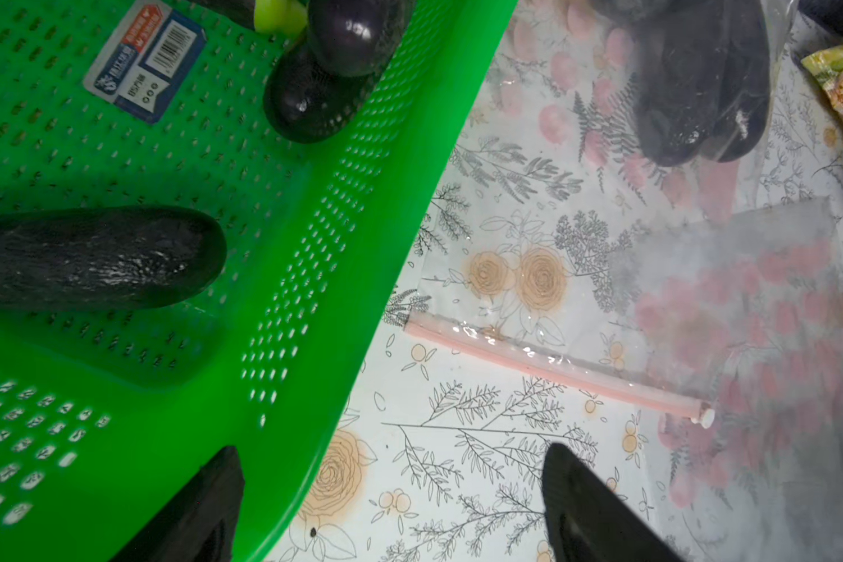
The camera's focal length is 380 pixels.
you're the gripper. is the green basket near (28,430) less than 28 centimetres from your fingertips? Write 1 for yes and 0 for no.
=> 1
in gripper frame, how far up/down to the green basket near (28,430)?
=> 2.6 centimetres down
